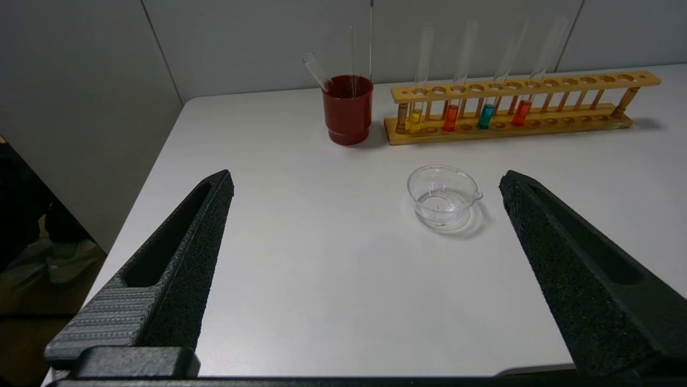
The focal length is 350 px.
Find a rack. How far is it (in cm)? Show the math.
Pixel: (561, 119)
Edges: (397, 116), (632, 99)
Span in pixels = sqrt((632 - 397)**2 + (116 - 99)**2) = 236 px
Actual span ~ 38.5 cm
Depth = focal length * actual span / span in pixels = 350 * 38.5 / 236 = 57.1 cm
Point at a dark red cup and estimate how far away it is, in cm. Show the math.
Pixel: (346, 109)
Edges: (344, 144), (348, 75)
Span in pixels = sqrt((348 - 344)**2 + (144 - 75)**2) = 69 px
Actual span ~ 11.4 cm
Depth = focal length * actual span / span in pixels = 350 * 11.4 / 69 = 57.8 cm
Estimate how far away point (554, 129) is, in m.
0.56
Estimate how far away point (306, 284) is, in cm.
39.2
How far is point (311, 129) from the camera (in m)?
0.60
